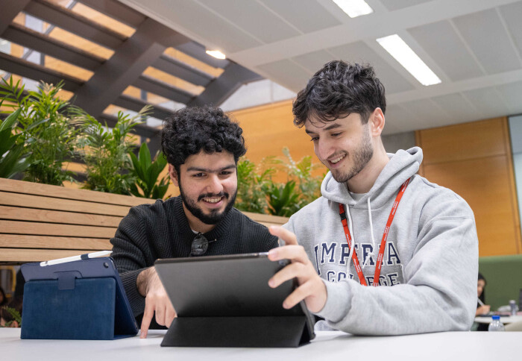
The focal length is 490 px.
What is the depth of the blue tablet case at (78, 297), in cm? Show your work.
Opposite edges: (20, 324), (137, 324)
Physical size parallel to the image plane ≈ 26.0 cm
Apparent size = 137 − 20 = 117 px
Depth = focal length × physical size / apparent size = 490 × 26.0 / 117 = 108.9 cm
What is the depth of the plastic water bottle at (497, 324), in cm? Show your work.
Opposite edges: (488, 327), (504, 327)
Physical size parallel to the image plane ≈ 10.6 cm
Apparent size = 504 − 488 = 16 px
Depth = focal length × physical size / apparent size = 490 × 10.6 / 16 = 324.6 cm
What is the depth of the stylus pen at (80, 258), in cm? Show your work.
Opposite edges: (39, 264), (111, 252)
Physical size parallel to the image plane ≈ 16.3 cm
Apparent size = √((111 − 39)² + (264 − 252)²) = 73 px
Depth = focal length × physical size / apparent size = 490 × 16.3 / 73 = 109.4 cm
